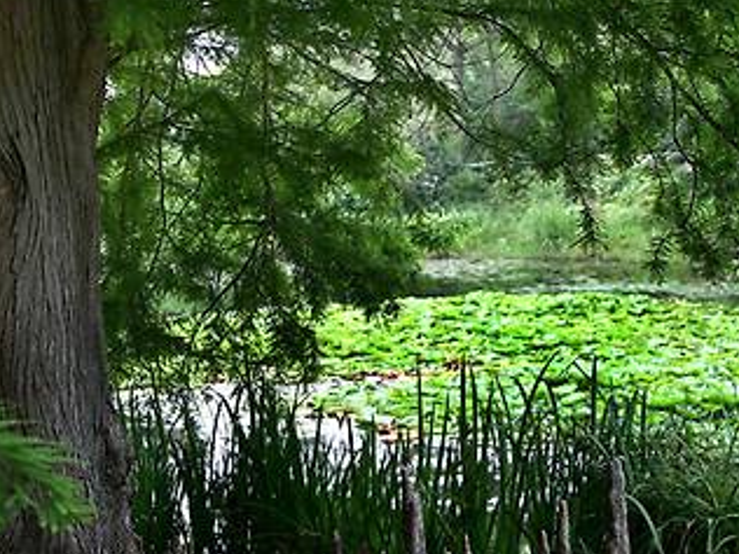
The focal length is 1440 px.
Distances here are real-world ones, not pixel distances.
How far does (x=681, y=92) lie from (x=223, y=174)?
3.38 feet

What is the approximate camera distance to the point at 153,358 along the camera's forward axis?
3.53 m

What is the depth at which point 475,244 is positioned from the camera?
53.6ft

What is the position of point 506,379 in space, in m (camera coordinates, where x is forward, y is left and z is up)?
(7.40, -0.70, -0.53)

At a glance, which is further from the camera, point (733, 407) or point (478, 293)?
point (478, 293)

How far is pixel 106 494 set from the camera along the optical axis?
7.98ft

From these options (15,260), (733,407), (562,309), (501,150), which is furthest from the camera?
(562,309)

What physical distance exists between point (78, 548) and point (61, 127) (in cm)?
68

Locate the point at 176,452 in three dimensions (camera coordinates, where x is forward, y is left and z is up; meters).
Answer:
(3.73, 0.49, -0.45)

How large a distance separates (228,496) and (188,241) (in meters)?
0.65

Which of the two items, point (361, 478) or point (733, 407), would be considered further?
point (733, 407)

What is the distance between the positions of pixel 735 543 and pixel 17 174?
227cm

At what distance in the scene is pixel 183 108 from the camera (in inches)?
128

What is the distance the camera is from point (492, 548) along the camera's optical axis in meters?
3.51

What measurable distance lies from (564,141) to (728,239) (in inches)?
19.9

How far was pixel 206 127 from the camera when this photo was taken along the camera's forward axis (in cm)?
322

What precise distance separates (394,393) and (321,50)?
4069 mm

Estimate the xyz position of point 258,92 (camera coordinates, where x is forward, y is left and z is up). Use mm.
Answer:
(3521, 261, 439)

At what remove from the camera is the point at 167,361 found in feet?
13.0

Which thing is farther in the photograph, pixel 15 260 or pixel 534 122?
pixel 534 122

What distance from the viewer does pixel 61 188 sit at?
7.87ft

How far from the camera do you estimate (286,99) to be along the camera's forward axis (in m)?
3.60

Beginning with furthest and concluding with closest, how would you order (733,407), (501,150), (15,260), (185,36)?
(733,407)
(501,150)
(185,36)
(15,260)
